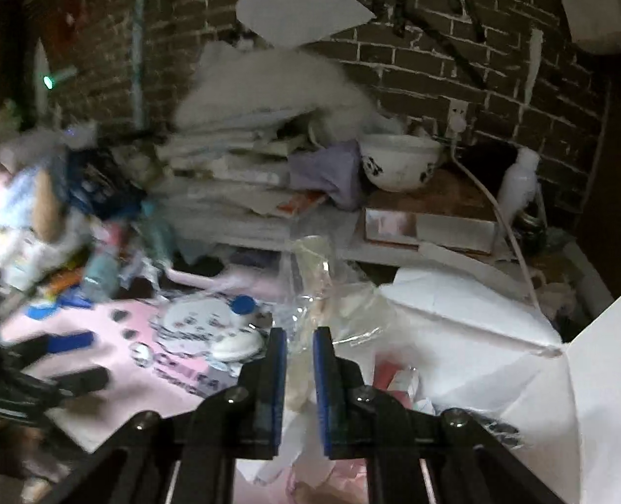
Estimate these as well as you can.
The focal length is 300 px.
1. What is the distance between the camera and pixel <492, 440>?
0.056 m
2. What is the distance between the camera and pixel <150, 447>?
0.055 m
3. What is the distance between the camera and pixel <529, 204>?
0.347 m
